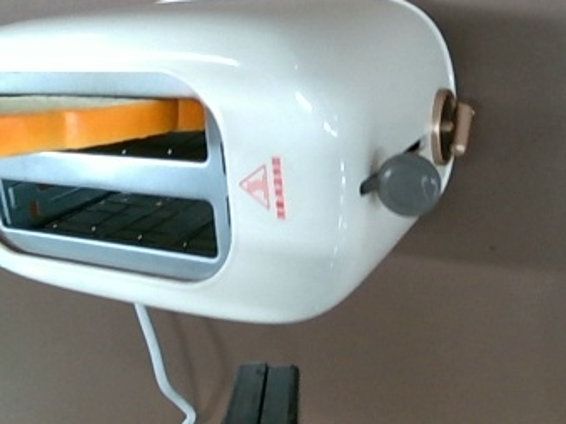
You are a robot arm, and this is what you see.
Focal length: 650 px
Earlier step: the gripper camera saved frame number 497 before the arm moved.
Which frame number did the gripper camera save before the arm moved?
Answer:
Frame 497
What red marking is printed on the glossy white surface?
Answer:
A warning triangle beside a line of characters
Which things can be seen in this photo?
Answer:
A white toaster with a slice of bread in one slot, a white cord, and dark gripper fingers on a brownish surface.
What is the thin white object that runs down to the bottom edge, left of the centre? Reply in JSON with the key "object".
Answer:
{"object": "power cord"}
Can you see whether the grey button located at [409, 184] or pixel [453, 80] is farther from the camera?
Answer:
Pixel [453, 80]
